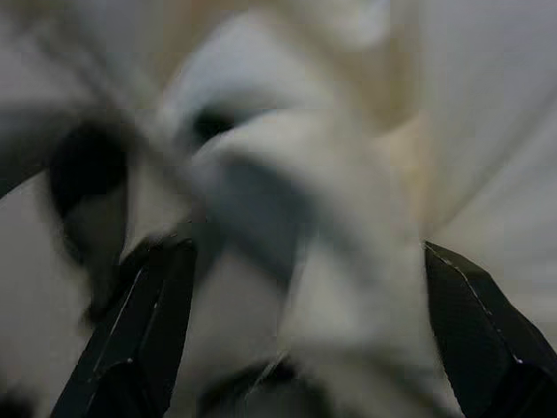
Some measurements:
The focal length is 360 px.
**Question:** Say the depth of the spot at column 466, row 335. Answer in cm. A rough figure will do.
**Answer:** 8

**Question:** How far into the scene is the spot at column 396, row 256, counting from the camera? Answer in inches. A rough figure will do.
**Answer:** 3

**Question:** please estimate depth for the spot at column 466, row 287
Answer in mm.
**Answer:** 83

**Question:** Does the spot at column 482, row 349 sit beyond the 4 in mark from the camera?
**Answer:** No

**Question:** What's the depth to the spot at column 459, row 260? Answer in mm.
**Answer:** 89

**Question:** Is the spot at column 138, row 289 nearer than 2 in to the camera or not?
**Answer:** No

